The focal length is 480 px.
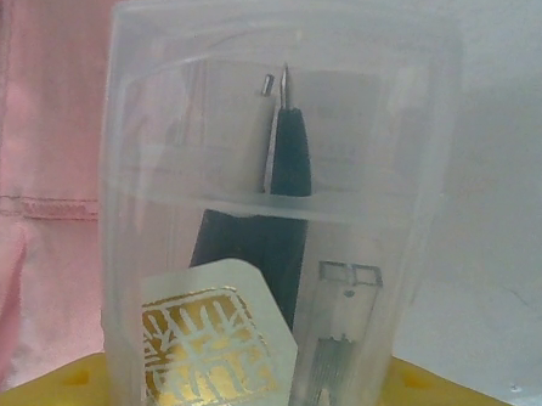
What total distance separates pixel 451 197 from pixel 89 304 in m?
0.132

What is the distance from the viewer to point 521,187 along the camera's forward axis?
149 mm

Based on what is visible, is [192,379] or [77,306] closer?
[192,379]

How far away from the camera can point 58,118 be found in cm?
15.5

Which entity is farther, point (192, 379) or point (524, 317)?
point (524, 317)

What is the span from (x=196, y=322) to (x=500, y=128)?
0.121 metres

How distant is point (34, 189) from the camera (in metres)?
0.152

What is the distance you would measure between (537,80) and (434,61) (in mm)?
29

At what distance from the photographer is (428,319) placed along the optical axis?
0.165m

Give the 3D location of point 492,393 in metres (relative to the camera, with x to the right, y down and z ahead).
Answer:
(0.073, 0.063, 0.161)

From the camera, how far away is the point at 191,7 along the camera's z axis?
6.78 inches

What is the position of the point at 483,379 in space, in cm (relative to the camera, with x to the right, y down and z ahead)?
(7.0, 5.9, 16.1)

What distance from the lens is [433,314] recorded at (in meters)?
0.165

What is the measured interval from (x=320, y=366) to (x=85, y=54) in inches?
5.47

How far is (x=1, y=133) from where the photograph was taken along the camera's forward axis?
14.5 centimetres

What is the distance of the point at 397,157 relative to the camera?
0.152 metres
